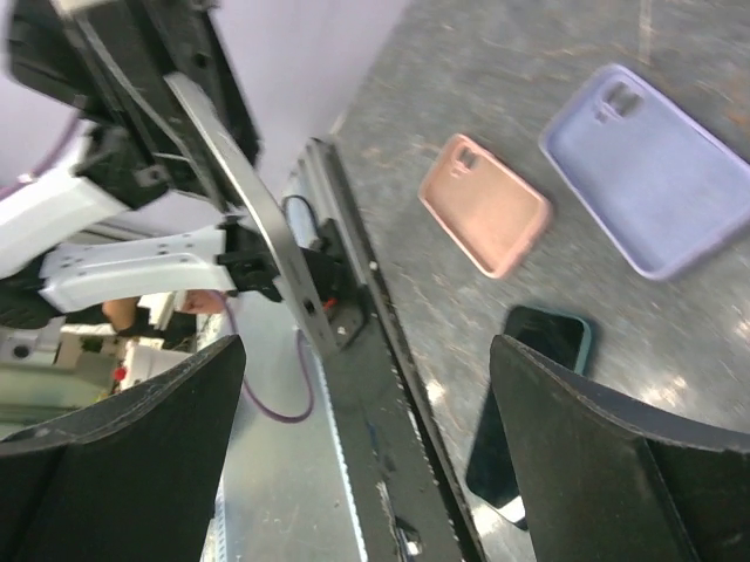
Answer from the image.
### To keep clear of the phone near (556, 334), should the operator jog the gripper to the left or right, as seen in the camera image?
left

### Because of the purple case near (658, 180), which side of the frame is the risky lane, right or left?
right

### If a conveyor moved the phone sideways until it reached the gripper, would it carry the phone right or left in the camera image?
left

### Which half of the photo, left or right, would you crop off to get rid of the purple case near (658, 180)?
right

